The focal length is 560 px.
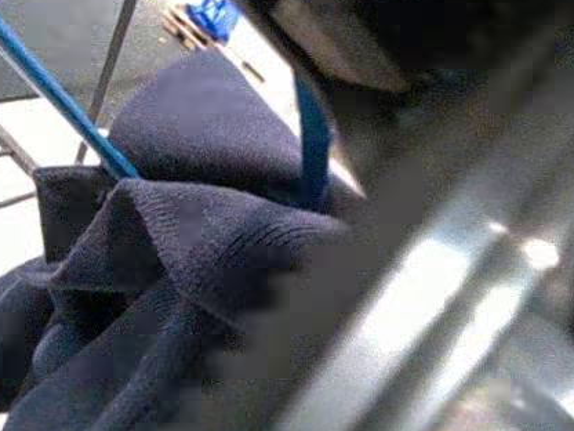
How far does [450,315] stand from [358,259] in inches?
0.52

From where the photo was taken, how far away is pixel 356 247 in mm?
69

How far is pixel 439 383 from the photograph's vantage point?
0.060m

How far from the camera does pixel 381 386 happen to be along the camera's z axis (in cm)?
5.9

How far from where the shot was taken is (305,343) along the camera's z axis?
69 mm

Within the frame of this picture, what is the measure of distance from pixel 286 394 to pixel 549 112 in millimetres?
46

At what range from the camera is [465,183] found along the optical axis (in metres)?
0.060

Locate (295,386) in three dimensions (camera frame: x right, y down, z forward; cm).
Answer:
(0.1, 1.9, 6.1)

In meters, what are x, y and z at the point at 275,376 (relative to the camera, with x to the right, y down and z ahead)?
(-0.001, 0.019, 0.067)

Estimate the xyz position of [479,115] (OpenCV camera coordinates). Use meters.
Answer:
(0.024, -0.013, 0.069)

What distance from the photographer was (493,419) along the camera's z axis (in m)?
0.077

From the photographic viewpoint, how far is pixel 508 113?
0.068 metres

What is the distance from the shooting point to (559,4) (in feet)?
0.234

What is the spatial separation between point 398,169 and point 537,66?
0.069 feet

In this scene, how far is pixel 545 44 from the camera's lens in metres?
0.070

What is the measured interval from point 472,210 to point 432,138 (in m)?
0.017
